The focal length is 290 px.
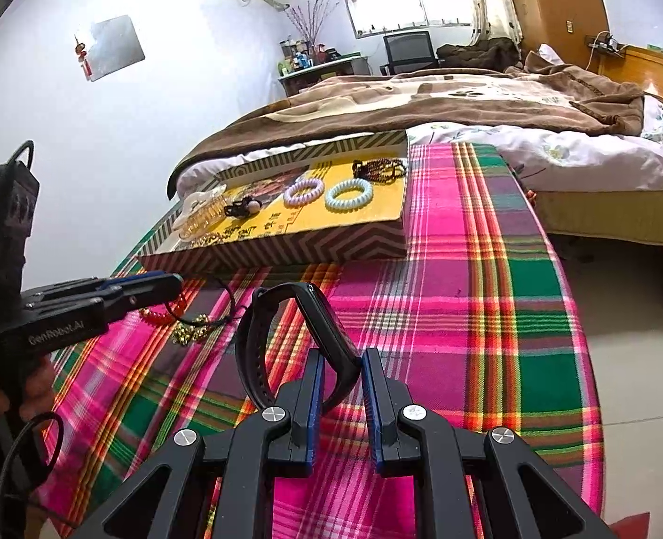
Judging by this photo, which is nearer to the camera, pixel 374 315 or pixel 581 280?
pixel 374 315

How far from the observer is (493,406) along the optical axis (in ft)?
0.379

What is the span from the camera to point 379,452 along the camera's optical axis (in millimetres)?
65

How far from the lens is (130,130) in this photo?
1157 millimetres

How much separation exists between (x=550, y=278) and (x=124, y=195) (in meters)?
1.664

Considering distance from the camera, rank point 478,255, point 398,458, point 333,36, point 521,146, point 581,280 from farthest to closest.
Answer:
point 333,36
point 581,280
point 521,146
point 478,255
point 398,458

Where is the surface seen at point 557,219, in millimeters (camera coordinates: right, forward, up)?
(521, 514, 125)

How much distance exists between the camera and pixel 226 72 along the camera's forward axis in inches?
67.13

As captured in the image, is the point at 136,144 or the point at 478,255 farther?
the point at 136,144

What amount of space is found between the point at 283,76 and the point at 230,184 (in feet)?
7.823

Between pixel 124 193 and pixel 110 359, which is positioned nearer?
pixel 110 359

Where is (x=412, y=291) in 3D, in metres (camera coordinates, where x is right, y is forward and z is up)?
(0.054, 0.190, -0.014)

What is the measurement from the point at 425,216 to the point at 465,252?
61mm

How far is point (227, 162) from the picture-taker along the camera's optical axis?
0.792 metres

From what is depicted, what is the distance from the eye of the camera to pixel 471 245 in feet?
0.674

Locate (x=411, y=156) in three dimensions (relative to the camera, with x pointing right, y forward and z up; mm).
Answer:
(106, 360, 153)

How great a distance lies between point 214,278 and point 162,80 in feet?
5.799

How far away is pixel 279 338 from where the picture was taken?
192mm

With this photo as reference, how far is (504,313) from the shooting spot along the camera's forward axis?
0.153 m

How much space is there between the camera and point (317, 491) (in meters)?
0.109

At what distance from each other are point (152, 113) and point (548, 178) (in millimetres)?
1826

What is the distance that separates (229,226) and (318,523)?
0.324 m

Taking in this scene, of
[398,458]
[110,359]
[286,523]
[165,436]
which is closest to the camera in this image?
[398,458]
